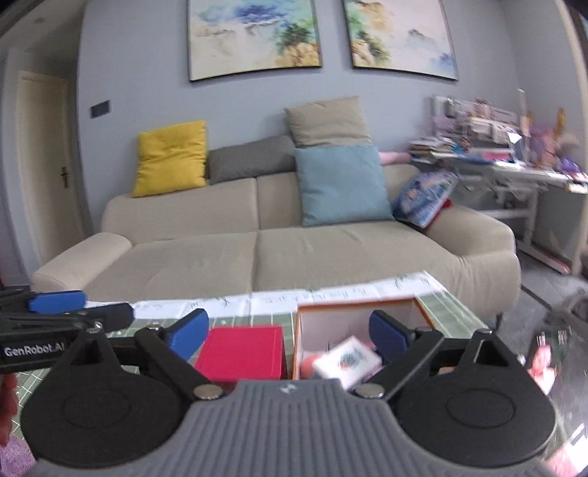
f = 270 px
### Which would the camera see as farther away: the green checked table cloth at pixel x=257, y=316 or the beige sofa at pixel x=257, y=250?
I think the beige sofa.

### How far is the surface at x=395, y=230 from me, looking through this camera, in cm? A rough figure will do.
110 centimeters, roughly.

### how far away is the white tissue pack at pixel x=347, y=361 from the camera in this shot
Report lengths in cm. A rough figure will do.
Somewhere near 39 centimeters.

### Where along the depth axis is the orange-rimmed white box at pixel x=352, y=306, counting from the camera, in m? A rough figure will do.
About 0.45 meters from the camera.

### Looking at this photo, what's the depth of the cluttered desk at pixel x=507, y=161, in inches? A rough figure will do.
About 36 inches.

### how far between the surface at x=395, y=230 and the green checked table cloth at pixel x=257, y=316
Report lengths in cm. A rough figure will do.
I'd say 74 centimeters.

